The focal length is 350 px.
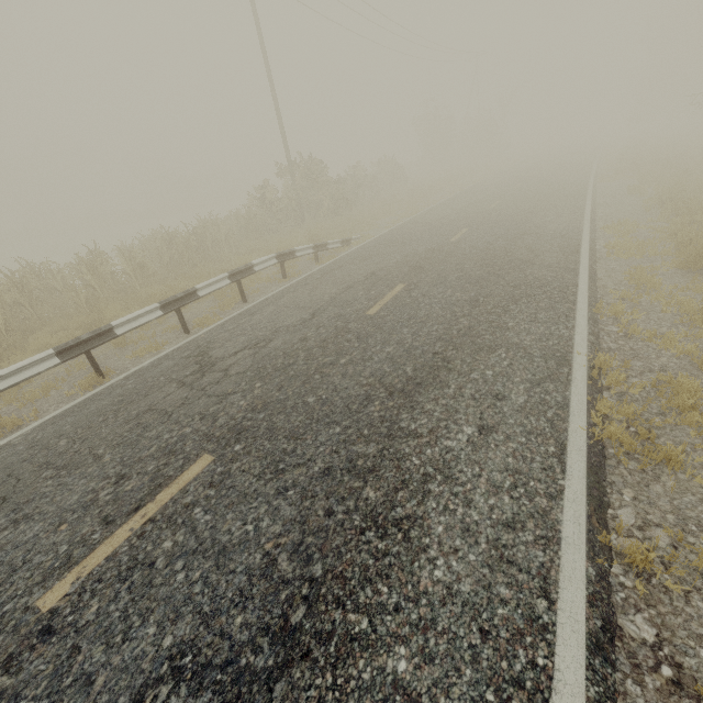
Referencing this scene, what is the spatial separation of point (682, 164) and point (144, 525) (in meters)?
26.8

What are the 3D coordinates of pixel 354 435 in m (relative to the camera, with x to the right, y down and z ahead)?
(0.03, 0.97, 4.08)

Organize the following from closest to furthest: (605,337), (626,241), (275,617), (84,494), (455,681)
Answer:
(455,681) → (275,617) → (84,494) → (605,337) → (626,241)

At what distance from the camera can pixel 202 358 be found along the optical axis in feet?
21.6

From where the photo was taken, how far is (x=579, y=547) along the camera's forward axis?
108 inches

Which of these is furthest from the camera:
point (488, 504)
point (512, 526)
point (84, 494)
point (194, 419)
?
point (194, 419)

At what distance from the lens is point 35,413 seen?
240 inches

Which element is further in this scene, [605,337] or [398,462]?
[605,337]

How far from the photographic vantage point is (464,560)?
274 centimetres

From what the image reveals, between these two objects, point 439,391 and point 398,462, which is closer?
point 398,462

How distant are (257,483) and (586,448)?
3.38 meters

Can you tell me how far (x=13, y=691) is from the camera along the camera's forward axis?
237 centimetres

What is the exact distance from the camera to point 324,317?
7301mm

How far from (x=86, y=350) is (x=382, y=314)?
5495 millimetres

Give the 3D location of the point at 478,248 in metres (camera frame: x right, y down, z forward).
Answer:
(3.65, -2.95, 10.11)

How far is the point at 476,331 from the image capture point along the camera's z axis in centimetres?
590

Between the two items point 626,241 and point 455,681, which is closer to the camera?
point 455,681

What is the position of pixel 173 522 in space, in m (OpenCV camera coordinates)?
(-1.71, 1.64, 3.38)

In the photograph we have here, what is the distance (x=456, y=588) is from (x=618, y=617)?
1096 mm

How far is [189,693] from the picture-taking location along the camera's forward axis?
223 centimetres
